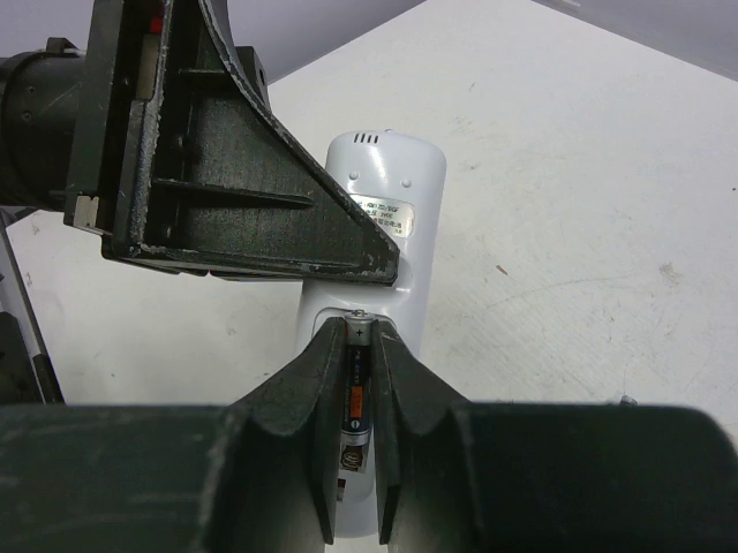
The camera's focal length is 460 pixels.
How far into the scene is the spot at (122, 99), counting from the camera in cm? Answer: approximately 14.4 cm
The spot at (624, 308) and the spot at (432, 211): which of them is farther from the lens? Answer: the spot at (624, 308)
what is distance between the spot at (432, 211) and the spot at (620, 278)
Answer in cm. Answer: approximately 26.5 cm
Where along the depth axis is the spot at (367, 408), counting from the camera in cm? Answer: approximately 14.7 cm
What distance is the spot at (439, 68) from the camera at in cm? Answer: approximately 55.8 cm
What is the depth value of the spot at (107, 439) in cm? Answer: approximately 3.2 cm
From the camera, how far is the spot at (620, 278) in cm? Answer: approximately 36.1 cm
